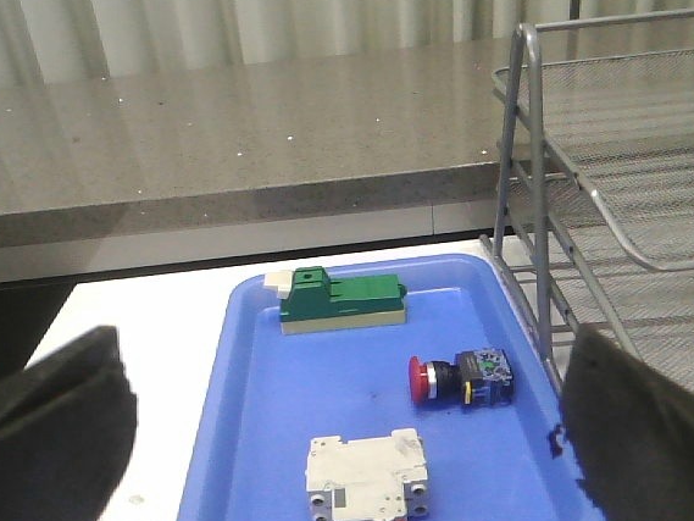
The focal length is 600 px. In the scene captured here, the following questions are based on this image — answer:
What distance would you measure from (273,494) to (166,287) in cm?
32.4

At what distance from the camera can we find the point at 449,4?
1183 millimetres

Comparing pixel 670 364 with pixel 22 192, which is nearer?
pixel 670 364

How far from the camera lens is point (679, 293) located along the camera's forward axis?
1.782ft

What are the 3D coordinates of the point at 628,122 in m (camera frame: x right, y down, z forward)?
(0.257, -0.126, 0.541)

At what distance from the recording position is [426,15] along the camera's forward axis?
1197mm

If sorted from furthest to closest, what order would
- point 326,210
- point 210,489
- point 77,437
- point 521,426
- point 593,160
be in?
point 326,210, point 593,160, point 521,426, point 210,489, point 77,437

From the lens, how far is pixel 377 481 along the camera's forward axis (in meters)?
0.38

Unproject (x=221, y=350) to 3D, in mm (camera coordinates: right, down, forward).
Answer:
(-109, 78, 526)

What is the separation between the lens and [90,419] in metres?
0.08

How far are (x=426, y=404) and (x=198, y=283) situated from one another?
12.39 inches

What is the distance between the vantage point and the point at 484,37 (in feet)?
4.00

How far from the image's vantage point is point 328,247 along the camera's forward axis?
70.2cm

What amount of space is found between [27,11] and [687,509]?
135.0 centimetres

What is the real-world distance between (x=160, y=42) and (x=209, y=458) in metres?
1.01

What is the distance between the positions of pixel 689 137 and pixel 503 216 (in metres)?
0.17

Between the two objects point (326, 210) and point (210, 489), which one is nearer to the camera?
point (210, 489)

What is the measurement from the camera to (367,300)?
0.56 meters

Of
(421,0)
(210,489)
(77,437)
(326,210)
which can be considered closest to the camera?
(77,437)

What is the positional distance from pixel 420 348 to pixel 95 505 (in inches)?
18.17

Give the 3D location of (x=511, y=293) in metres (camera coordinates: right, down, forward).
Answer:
(0.156, 0.031, 0.567)

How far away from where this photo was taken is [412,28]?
118.7 centimetres

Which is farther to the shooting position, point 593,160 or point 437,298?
point 437,298
